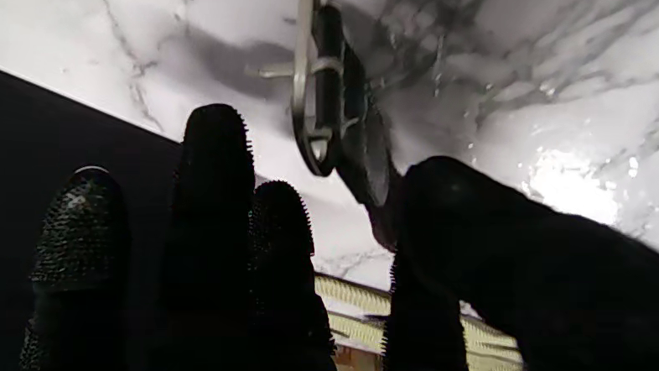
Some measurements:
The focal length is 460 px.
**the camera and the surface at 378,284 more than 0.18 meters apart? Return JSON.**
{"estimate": true}

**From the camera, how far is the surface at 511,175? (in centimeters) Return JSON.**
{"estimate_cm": 18.4}

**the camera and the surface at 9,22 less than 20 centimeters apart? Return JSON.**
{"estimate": true}

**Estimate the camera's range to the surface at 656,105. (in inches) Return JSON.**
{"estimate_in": 5.5}

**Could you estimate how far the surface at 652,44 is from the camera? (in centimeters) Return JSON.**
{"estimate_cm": 12.0}

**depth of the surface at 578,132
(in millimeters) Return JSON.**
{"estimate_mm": 156}

